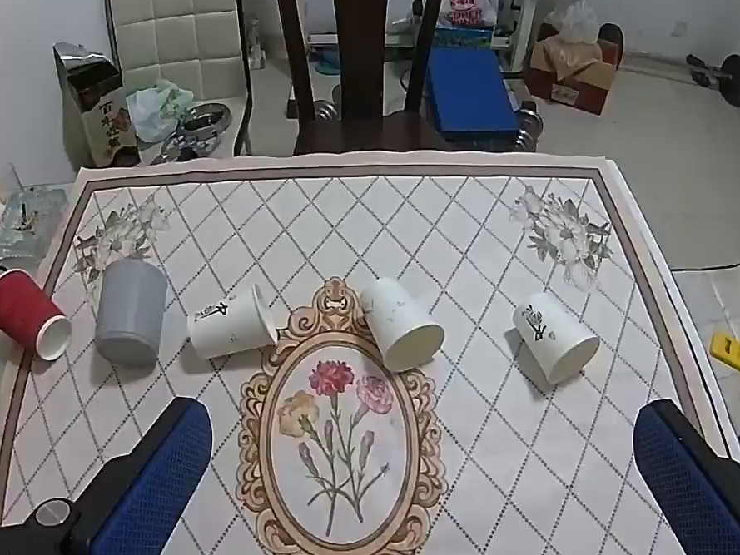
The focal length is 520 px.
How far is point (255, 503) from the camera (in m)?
0.454
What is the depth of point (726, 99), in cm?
254.3
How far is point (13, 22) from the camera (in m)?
0.729
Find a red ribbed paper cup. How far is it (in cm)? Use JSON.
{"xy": [27, 318], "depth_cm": 48.1}
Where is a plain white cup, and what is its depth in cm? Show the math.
Location: (401, 322)
Edge pixels: (384, 277), (421, 366)
Span in pixels = √((421 − 384)² + (366 − 277)²) = 96 px
Physical span ≈ 10.6 cm
Depth = focal length × physical span / span in pixels = 520 × 10.6 / 96 = 57.4 cm
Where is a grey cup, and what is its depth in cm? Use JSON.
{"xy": [132, 309], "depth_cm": 50.0}
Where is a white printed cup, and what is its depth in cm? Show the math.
Location: (230, 324)
Edge pixels: (218, 301), (243, 352)
Span in pixels = √((243 − 218)² + (352 − 301)²) = 57 px
Physical span ≈ 6.1 cm
Depth = focal length × physical span / span in pixels = 520 × 6.1 / 57 = 55.6 cm
